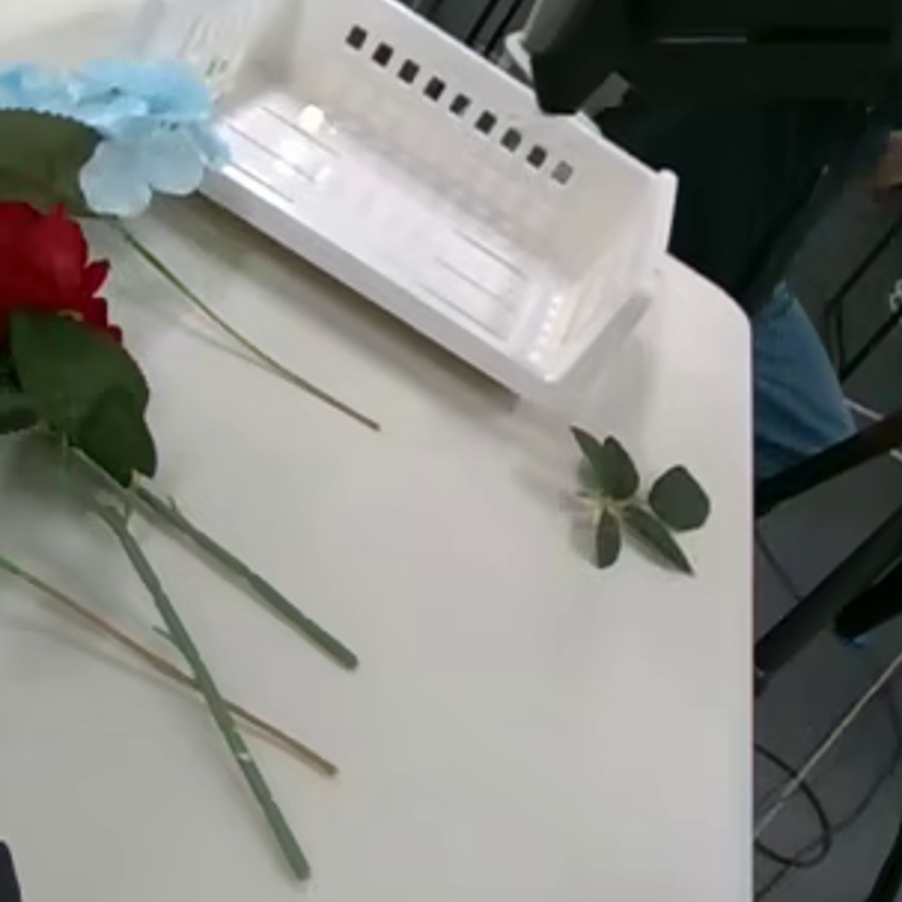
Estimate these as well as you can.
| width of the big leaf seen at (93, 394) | 4 centimetres |
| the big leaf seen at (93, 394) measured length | 8 centimetres |
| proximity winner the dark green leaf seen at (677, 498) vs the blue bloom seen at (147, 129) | the blue bloom |
